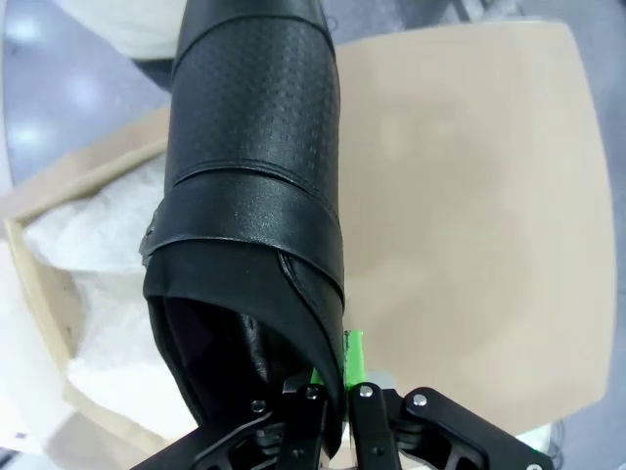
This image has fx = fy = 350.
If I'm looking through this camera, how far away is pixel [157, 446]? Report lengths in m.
0.470
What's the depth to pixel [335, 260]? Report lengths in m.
0.111
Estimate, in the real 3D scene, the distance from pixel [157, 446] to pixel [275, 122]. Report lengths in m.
0.569
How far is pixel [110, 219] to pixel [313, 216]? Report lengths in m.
0.305
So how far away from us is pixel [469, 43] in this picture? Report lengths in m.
0.342
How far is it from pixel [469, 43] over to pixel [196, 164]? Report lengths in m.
0.387
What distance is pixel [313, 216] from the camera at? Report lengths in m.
0.105
